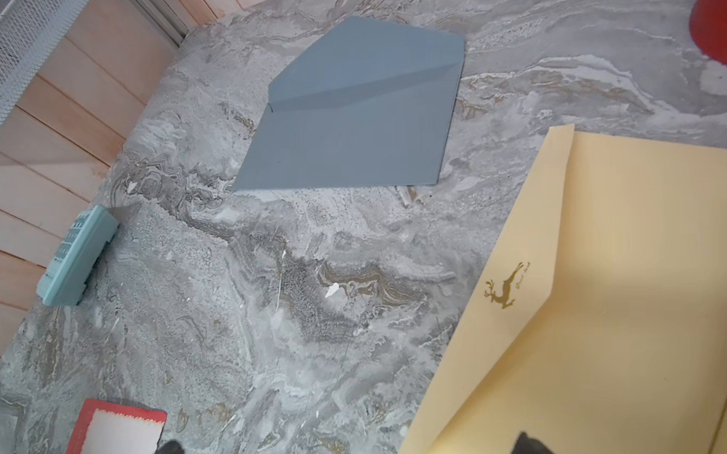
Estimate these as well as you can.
the grey envelope @ (356, 122) distance to camera: 33.9cm
the tan envelope @ (637, 302) camera distance: 17.7cm
far object the spot at (535, 355) vs the spot at (316, 330): The spot at (316, 330)
farther from camera (the spot at (406, 254) vs the spot at (613, 370)): The spot at (406, 254)
distance between the spot at (613, 370) and the grey envelope @ (356, 122): 26.2cm
the spot at (155, 140) camera depth: 53.1cm
closest to lens, the spot at (395, 225) or the spot at (344, 393): The spot at (344, 393)
